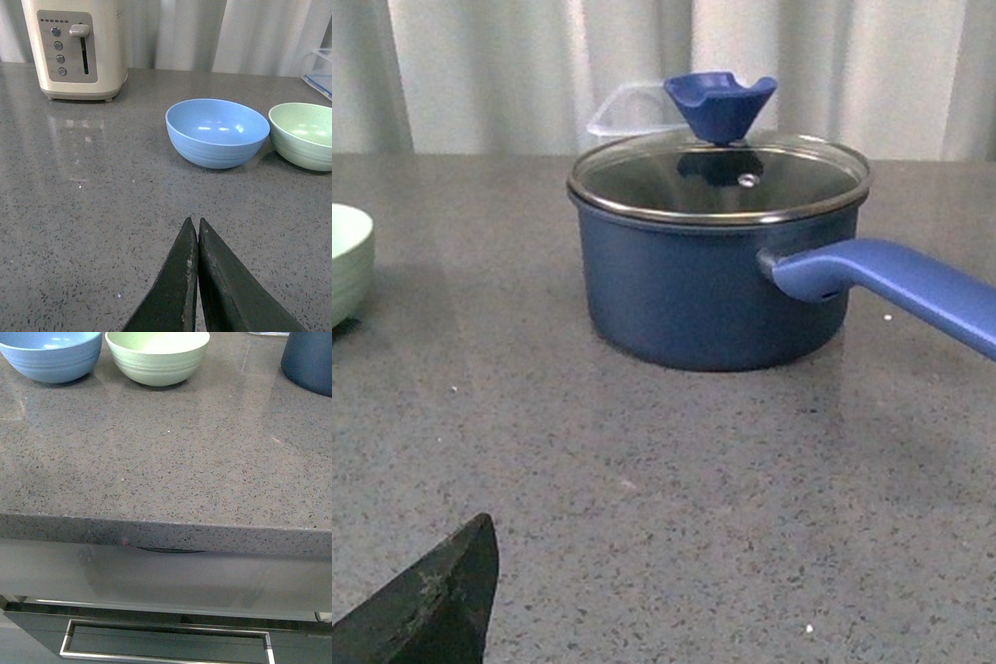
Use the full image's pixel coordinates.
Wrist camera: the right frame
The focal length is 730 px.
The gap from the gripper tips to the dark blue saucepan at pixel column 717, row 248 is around 26.4 centimeters.
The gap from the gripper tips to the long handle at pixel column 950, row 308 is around 17.0 centimeters.
